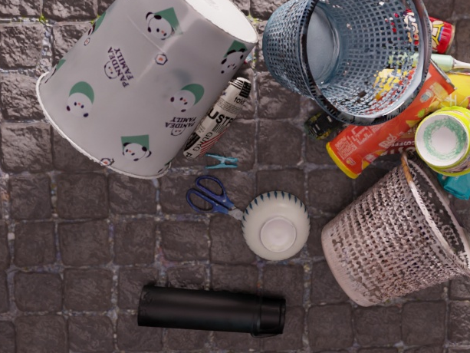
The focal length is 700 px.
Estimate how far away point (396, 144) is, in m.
1.14
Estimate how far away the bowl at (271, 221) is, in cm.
117.2
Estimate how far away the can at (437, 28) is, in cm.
114.4
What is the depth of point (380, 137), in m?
1.05
